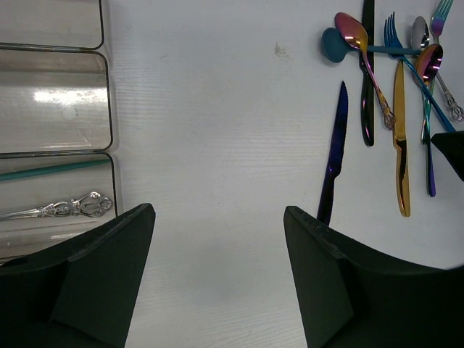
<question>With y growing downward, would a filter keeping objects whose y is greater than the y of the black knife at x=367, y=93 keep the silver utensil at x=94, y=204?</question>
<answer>Yes.</answer>
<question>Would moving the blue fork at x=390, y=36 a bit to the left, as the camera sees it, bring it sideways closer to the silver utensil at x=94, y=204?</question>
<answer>Yes.</answer>
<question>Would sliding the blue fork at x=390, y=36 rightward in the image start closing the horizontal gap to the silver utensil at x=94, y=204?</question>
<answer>No.</answer>
